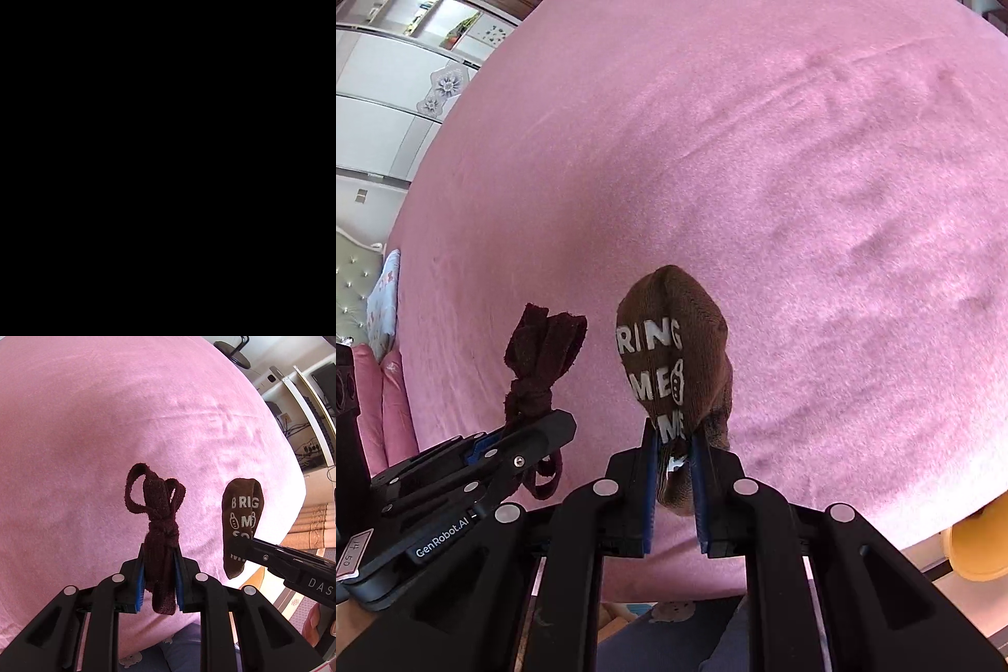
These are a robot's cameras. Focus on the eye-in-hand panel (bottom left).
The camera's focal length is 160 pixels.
**Question:** For this image, determine the depth of the knotted maroon sock located at (x=160, y=532).
**Answer:** around 3.8 inches

**Question:** What's the distance from my viewpoint to the point at (x=145, y=575)?
**Answer:** around 3.5 inches

**Question:** Camera-to-point at (x=169, y=568) range?
**Answer:** around 3.6 inches

**Question:** I'd like to know which is nearer the camera: the point at (x=146, y=421) or the point at (x=138, y=578).
**Answer:** the point at (x=138, y=578)

